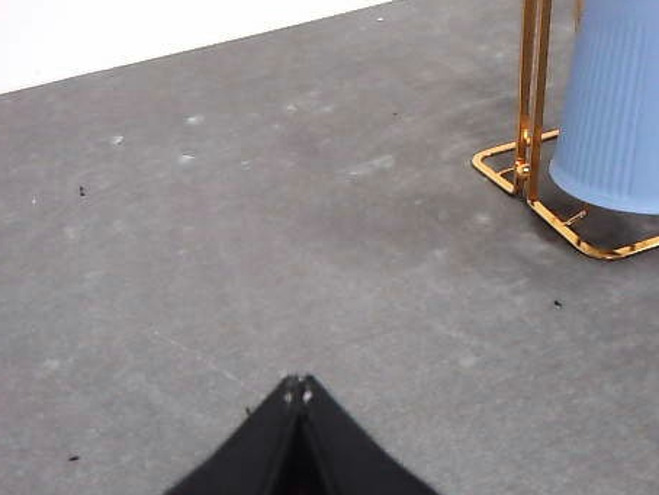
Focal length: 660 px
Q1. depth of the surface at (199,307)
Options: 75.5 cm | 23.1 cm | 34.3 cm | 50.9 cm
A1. 34.3 cm

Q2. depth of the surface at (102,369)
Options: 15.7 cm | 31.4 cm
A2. 31.4 cm

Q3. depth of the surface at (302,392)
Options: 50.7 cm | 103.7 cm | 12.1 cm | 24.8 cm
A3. 12.1 cm

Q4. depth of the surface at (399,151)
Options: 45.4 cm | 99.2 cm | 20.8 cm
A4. 45.4 cm

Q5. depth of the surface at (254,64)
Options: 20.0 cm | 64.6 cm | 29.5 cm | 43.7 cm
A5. 64.6 cm

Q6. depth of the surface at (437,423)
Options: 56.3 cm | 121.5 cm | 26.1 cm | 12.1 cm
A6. 26.1 cm

